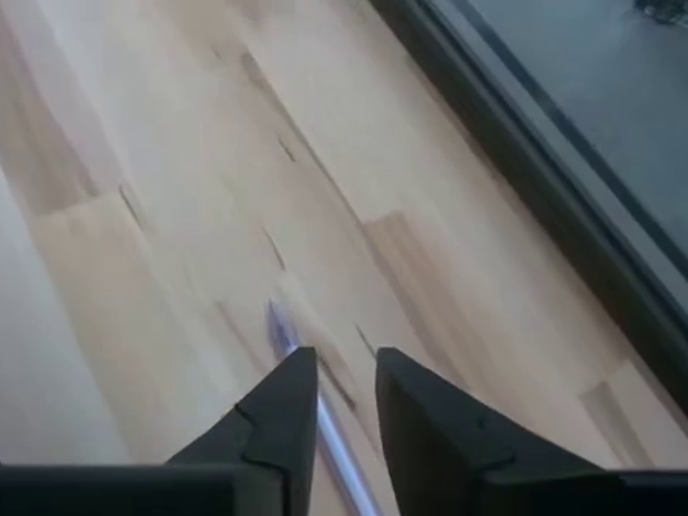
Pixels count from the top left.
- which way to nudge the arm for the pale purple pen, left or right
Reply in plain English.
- right
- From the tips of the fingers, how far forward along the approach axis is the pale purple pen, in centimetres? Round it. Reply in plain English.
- The pale purple pen is 4 centimeters ahead.
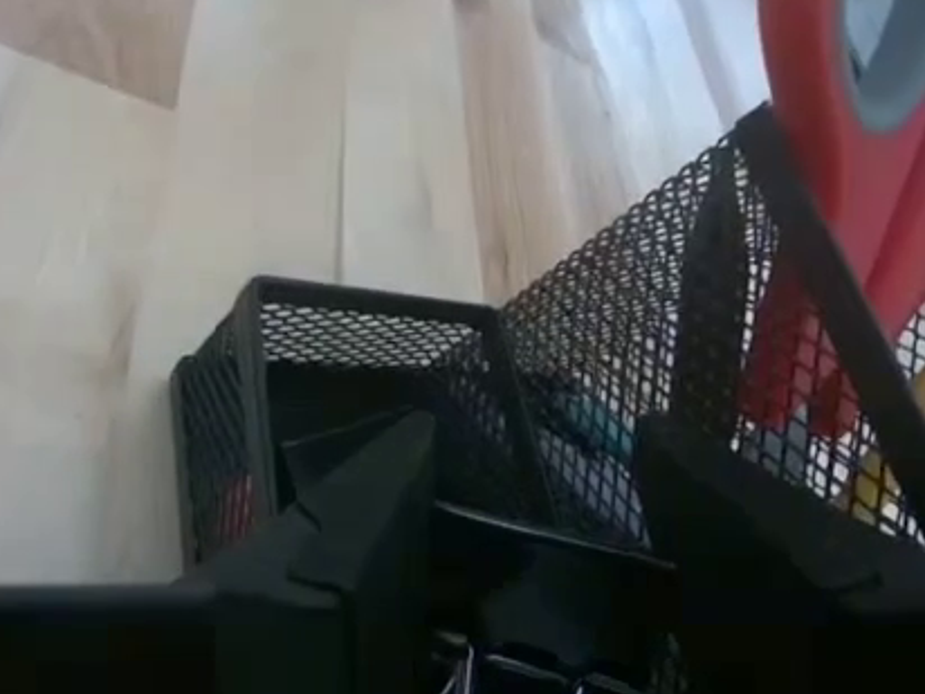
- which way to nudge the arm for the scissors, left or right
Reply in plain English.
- right
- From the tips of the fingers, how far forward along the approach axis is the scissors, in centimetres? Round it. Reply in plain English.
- The scissors is 2 centimeters ahead.
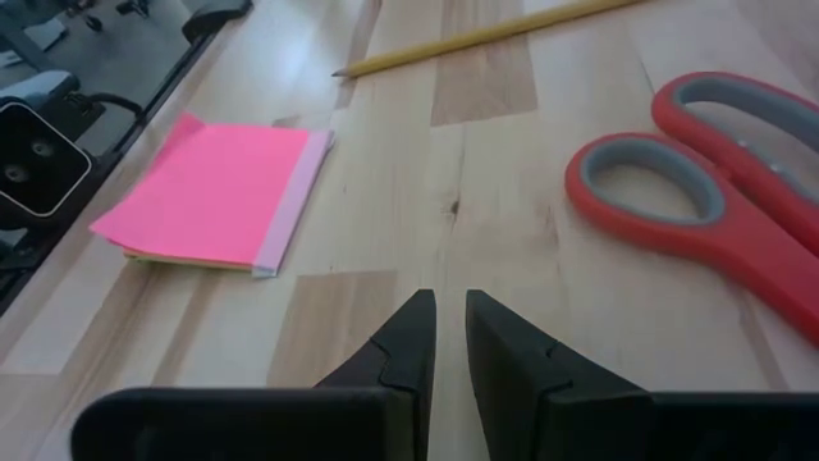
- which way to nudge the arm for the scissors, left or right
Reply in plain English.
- right
